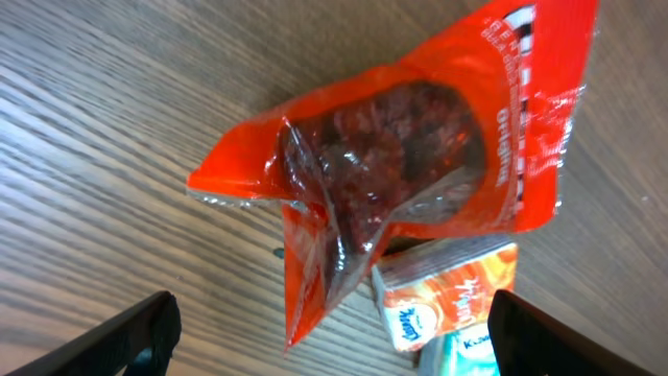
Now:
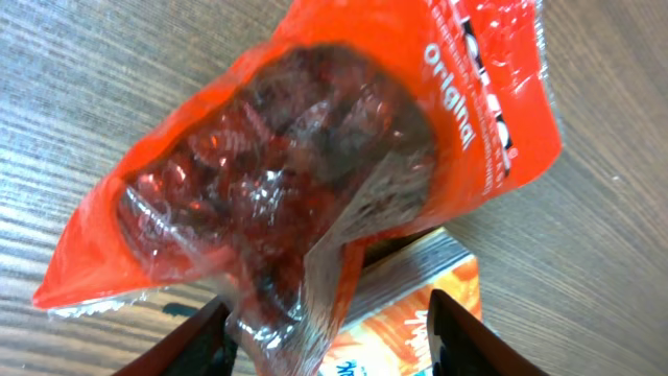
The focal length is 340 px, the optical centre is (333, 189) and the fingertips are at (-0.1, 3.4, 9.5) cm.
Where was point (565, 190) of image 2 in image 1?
[597, 203]
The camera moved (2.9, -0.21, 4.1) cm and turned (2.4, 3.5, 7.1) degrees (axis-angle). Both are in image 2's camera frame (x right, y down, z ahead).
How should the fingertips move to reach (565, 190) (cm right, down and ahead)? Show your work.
Same point in image 1: (597, 203)
Lens distortion: small
Without the rotation = (597, 203) rotated by (-2.4, -3.5, -7.1) degrees = (566, 186)
Disparity in y = 186 - 190 = -4 px, too small to triangulate
Estimated depth ~ 18.1 cm
Right of the camera ~ 12.5 cm
Down from the camera ~ 0.1 cm
Offset = (right, down, depth) - fingertips = (12.5, 0.1, 18.1) - (-0.1, 3.4, 9.5) = (12.6, -3.3, 8.6) cm
Is that point where the fingertips would close? no
